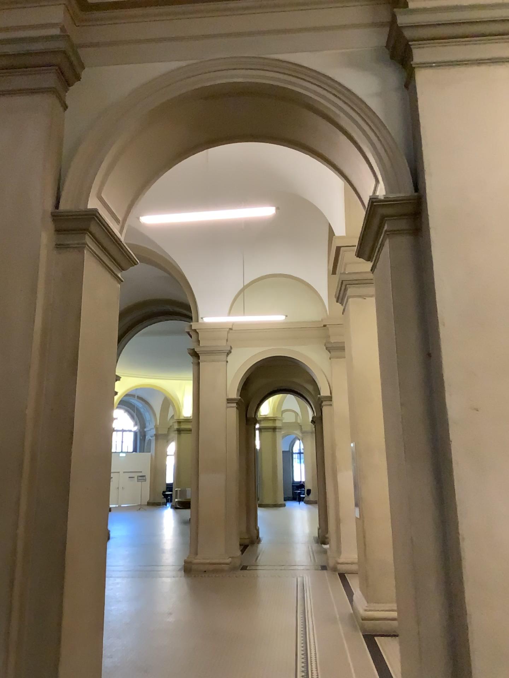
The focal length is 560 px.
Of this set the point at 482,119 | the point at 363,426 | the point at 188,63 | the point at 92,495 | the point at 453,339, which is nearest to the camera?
the point at 453,339

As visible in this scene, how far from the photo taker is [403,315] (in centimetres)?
315

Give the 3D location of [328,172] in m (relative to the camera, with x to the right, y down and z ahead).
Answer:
(0.53, -1.13, 3.97)

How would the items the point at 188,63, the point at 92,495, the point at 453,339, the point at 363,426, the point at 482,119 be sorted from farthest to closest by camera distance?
the point at 363,426
the point at 188,63
the point at 92,495
the point at 482,119
the point at 453,339

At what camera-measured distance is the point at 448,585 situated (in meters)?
2.64

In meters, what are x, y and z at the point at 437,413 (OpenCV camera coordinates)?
(0.92, 0.41, 2.83)

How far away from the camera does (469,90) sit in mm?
3129

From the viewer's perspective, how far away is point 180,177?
167 inches

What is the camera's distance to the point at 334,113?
11.1 ft

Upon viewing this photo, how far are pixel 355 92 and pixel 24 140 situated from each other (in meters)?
1.98

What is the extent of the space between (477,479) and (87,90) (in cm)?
317

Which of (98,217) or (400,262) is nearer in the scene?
(400,262)

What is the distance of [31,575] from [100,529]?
616mm

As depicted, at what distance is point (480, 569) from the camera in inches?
99.1

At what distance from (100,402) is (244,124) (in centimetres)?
208

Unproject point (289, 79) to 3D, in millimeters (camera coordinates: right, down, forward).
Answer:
(216, -1536, 3428)

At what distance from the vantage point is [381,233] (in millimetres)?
3188

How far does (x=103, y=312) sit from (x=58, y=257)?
48 cm

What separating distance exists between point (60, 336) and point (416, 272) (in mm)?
1989

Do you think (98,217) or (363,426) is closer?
(98,217)

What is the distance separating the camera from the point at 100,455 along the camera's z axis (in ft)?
11.1

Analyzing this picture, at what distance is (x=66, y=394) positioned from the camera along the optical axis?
308 centimetres

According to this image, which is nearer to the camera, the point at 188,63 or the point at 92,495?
the point at 92,495
